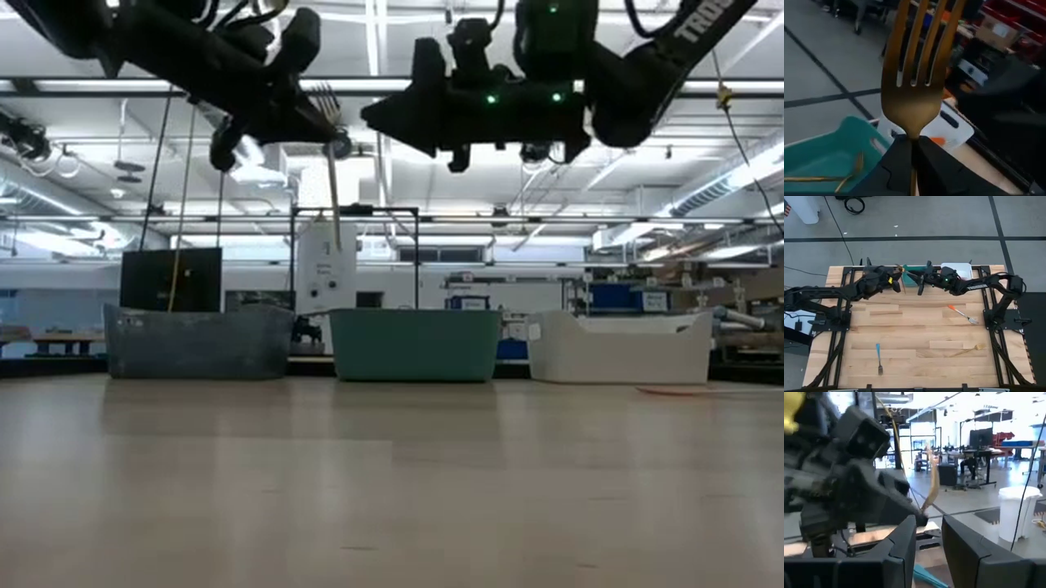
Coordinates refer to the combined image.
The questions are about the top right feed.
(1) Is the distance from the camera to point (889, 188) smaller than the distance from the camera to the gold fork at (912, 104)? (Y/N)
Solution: Y
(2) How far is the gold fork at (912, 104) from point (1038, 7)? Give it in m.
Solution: I get 3.605 m.
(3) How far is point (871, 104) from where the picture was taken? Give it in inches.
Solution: The depth is 84.5 in.
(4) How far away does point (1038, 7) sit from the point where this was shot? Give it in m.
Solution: Approximately 3.164 m.
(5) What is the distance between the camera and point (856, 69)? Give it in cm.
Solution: I'd estimate 255.8 cm.
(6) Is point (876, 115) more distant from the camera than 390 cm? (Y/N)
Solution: N
